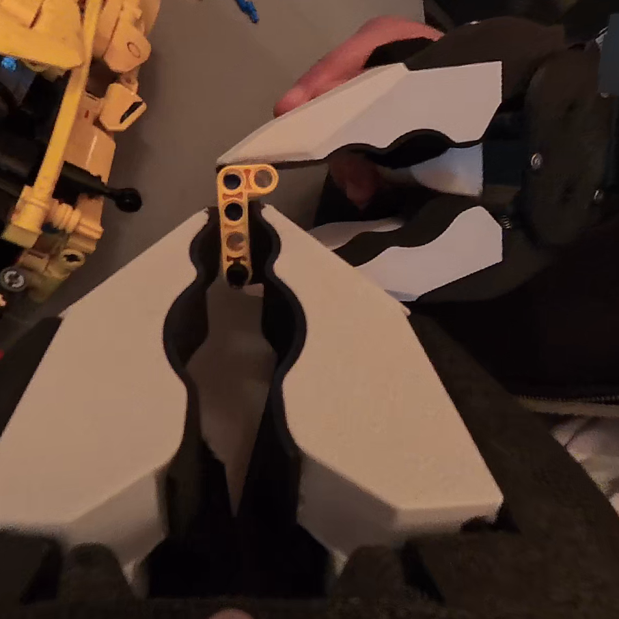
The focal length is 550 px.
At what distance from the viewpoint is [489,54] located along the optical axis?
0.599ft

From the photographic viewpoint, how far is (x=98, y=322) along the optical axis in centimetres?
9.0

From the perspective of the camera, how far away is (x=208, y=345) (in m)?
0.213

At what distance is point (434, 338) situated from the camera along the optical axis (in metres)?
0.095

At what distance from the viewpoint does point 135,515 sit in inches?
2.66

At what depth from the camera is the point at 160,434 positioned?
0.074m

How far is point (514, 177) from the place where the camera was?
0.208m

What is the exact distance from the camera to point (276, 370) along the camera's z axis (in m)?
0.234

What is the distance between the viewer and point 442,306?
34.4 centimetres
